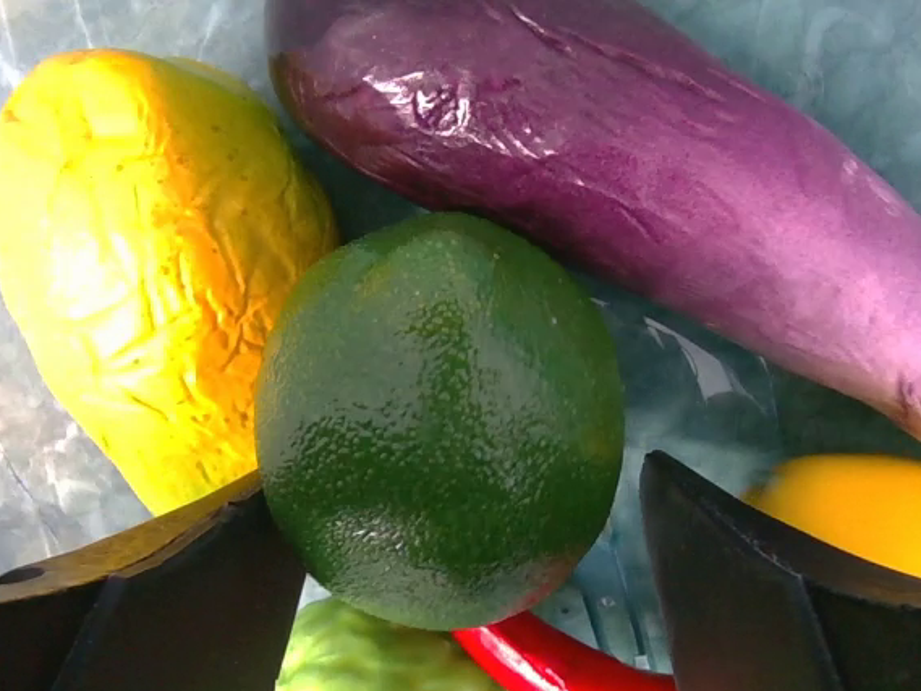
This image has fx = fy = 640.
Q1. If the wrist camera rolled 180 degrees about its lens axis, on which side of the lemon would the yellow-orange fruit at (131, 275) appear, right or left?
A1. right

Q2. If the purple eggplant and the yellow-orange fruit at (131, 275) swapped places, which way would the yellow-orange fruit at (131, 275) have to move across the image, right or left?
A2. right

Q3. Leave the rightmost of the two items and take the other. Which one gets taken, the purple eggplant or the lemon?
A3. the purple eggplant

Q4. Which of the purple eggplant or the lemon sits with a smaller gap to the image's lower border?
A4. the lemon

